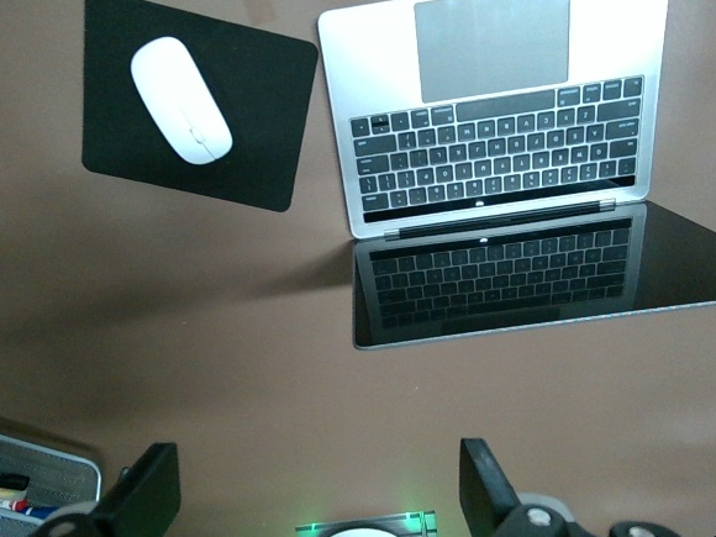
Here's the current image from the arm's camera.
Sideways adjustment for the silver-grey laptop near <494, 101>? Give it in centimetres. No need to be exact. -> 14 cm right
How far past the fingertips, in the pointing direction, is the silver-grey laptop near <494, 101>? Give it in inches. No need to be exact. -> About 12 in
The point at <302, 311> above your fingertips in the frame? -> Yes
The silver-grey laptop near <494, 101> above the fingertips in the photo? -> Yes
